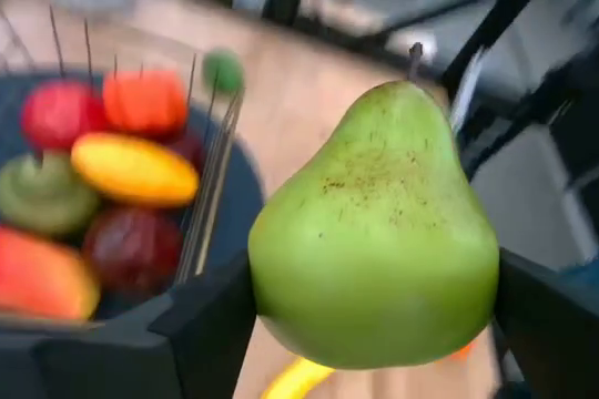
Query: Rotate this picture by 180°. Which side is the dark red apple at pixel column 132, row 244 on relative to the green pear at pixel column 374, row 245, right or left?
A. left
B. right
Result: B
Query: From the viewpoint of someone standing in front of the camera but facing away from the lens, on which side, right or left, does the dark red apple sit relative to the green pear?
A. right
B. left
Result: B
